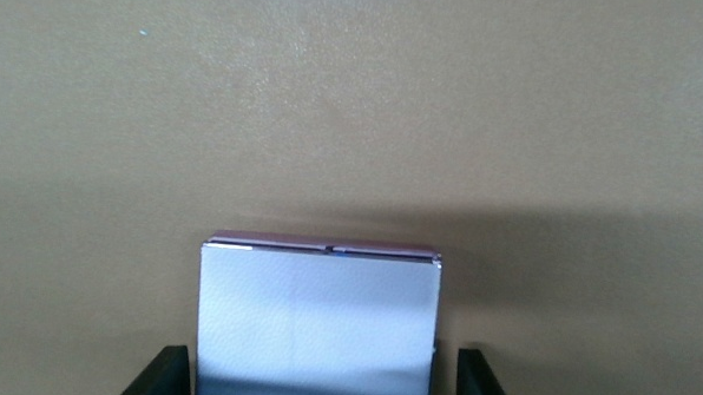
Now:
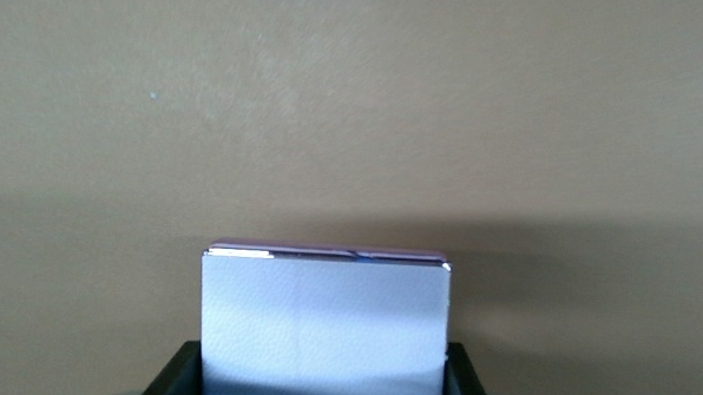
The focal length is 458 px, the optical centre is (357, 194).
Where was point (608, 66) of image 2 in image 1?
[663, 0]
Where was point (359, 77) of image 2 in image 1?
[376, 13]
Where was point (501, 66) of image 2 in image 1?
[540, 0]
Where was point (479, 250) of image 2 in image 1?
[511, 211]
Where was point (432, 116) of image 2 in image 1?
[459, 57]
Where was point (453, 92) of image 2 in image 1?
[484, 30]
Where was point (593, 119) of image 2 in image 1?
[645, 62]
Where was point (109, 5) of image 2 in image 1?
out of view
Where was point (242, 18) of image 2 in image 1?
out of view
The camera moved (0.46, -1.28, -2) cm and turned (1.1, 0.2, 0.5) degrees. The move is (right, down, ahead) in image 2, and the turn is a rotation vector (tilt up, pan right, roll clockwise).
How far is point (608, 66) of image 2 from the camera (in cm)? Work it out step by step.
In image 1: (663, 0)
Lens distortion: small
Without the rotation = (663, 0) rotated by (-1.1, -0.2, -0.5) degrees = (657, 8)
Disparity in y = 8 − 66 = -58 px
Pixels from centre = 8 − 194 = -186 px
Depth = (focal length × move down − pixels from centre × move ahead) ÷ disparity = (458 × (-1.28) − (-186) × (-2)) ÷ (-58) = (-586.24 − 372) ÷ (-58) = -958.24 ÷ (-58) = 16.5 cm
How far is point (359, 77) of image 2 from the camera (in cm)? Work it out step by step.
In image 1: (376, 13)
Lens distortion: small
Without the rotation = (376, 13) rotated by (-1.1, -0.2, -0.5) degrees = (373, 23)
Disparity in y = 23 − 77 = -54 px
Pixels from centre = 23 − 194 = -171 px
Depth = (focal length × move down − pixels from centre × move ahead) ÷ disparity = (458 × (-1.28) − (-171) × (-2)) ÷ (-54) = (-586.24 − 342) ÷ (-54) = -928.24 ÷ (-54) = 17.2 cm
